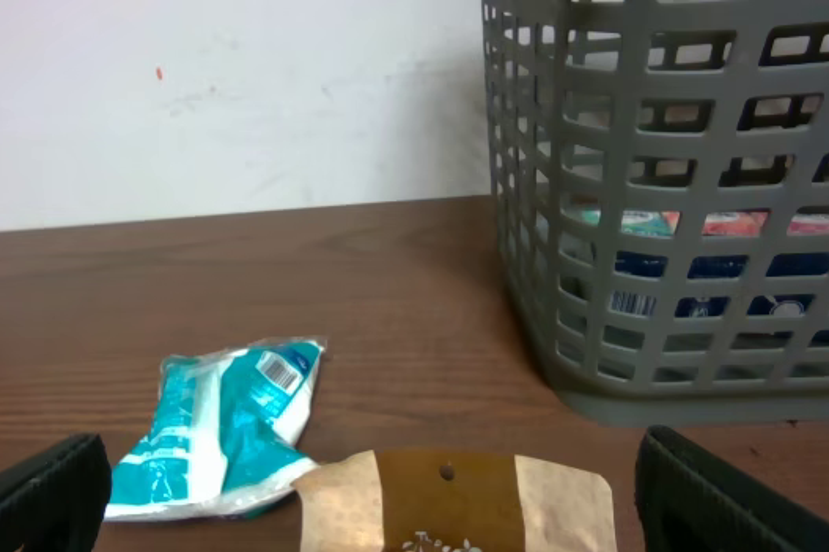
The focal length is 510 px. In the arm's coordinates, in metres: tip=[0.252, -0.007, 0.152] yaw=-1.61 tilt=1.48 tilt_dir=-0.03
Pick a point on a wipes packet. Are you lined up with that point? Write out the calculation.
Wipes packet: pixel (214, 463)
Going straight down, the gripper lands: below the image
Offset right in the image ≈ -0.078 m
Offset up in the image ≈ 0.110 m
Image right, in the arm's axes = (cos(yaw), sin(yaw)) = (cos(-1.61), sin(-1.61)) = (-0.039, -0.999)
Image up, in the arm's axes = (-sin(yaw), cos(yaw)) = (0.999, -0.039)
Move = offset right · image right + offset up · image up = -0.078 · (-0.039, -0.999) + 0.110 · (0.999, -0.039) = (0.113, 0.074) m
Goal = tip + move = (0.252, -0.007) + (0.113, 0.074) = (0.365, 0.067) m
Length of the move = √(0.113² + 0.074²) = 0.135 m
Lined up (within 0.02 m)? 0.135 ≥ 0.02, so no
